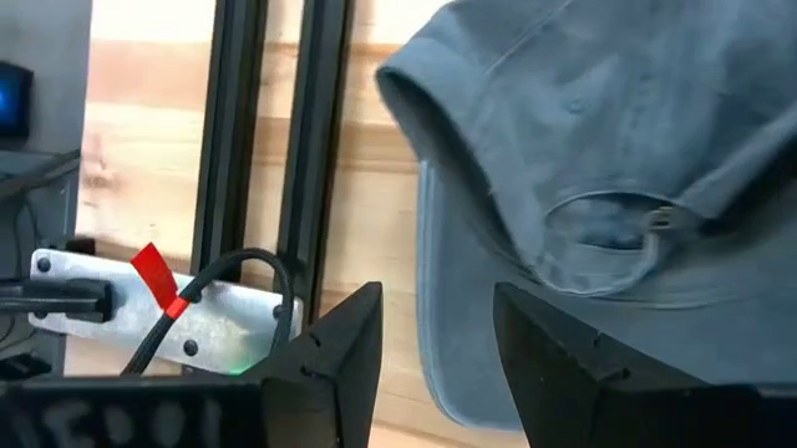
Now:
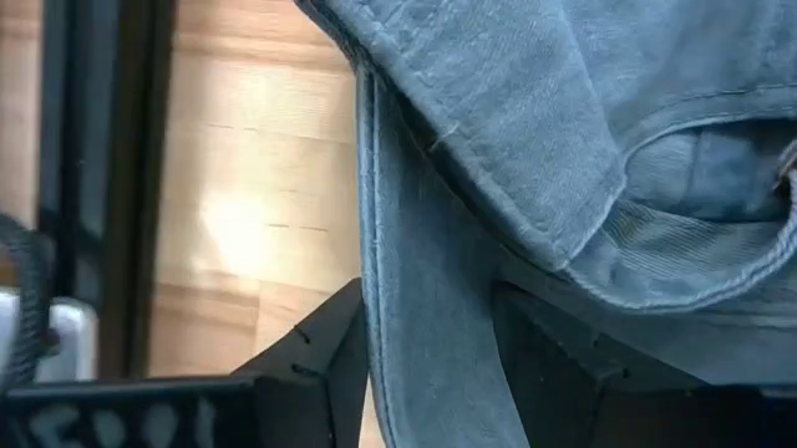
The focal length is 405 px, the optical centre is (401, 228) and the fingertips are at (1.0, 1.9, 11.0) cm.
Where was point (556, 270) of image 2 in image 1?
[527, 265]
